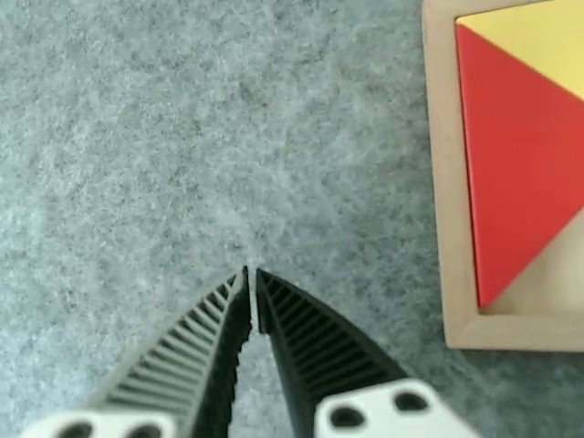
How much distance lies between the red triangle at (x=511, y=155) and the point at (x=209, y=159), point to point, in centimetres? Answer: 11
Estimate, in the real 3D scene, the distance from the point at (x=232, y=172) to the point at (x=419, y=60). [centimetres] Answer: 8
quick check: the point at (x=458, y=181) or the point at (x=360, y=405) closer to cam? Answer: point at (x=360, y=405)
What's the 3D distance the point at (x=104, y=280) to the point at (x=360, y=405), in centimetres? Answer: 15
